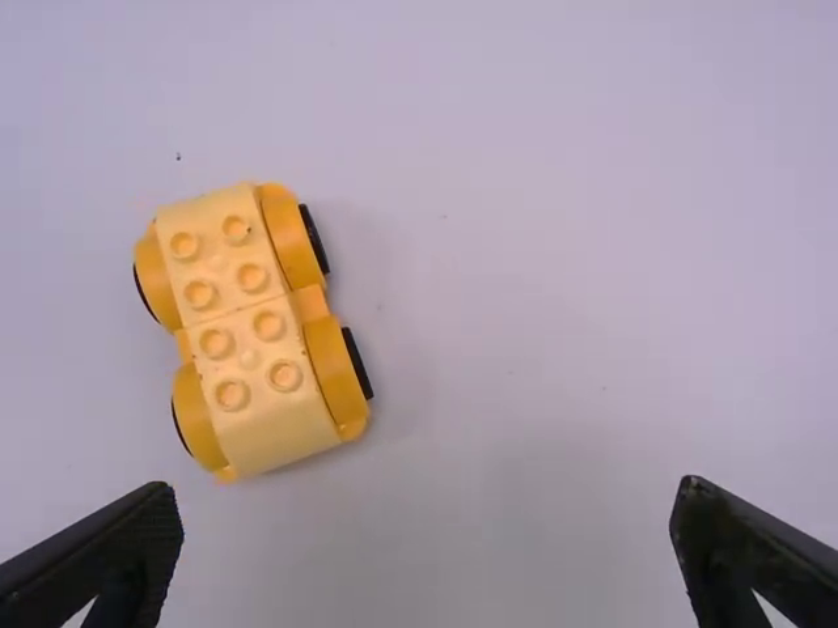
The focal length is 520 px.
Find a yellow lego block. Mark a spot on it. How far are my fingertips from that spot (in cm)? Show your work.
Where the fingertips would meet: pixel (424, 508), depth ≈ 9.5 cm
Yellow lego block: pixel (231, 267), depth ≈ 15.4 cm
Forward = object depth - fingertip depth = 15.4 - 9.5 = 5.9 cm
Right of the fingertips ≈ -5.8 cm
Down from the fingertips ≈ -5.1 cm
Total distance = √(forward² + right² + down²) = √(5.9² + (-5.8)² + (-5.1)²) = 9.7 cm
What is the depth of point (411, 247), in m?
0.201
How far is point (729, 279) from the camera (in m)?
0.206
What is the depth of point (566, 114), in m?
0.217
